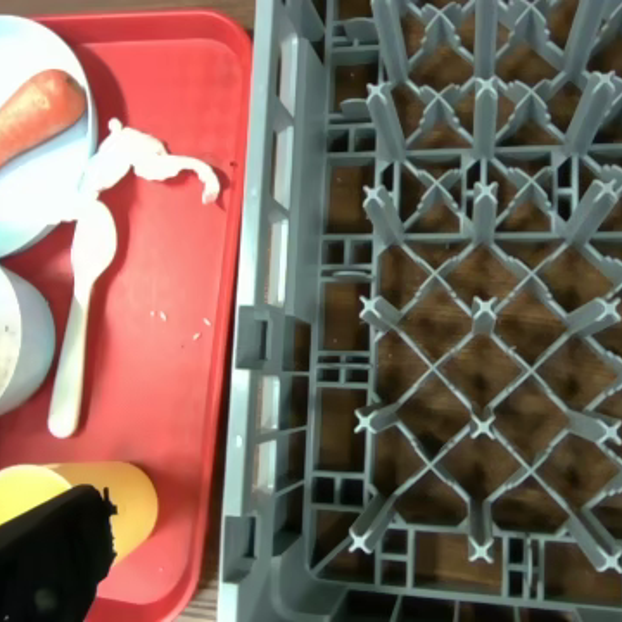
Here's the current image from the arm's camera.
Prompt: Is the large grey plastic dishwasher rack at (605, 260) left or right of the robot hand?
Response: right

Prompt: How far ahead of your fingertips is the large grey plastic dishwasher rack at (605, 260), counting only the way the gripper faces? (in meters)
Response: 0.225 meters

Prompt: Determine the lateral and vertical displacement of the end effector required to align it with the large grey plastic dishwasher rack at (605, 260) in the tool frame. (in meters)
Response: right 0.128 meters / down 0.033 meters

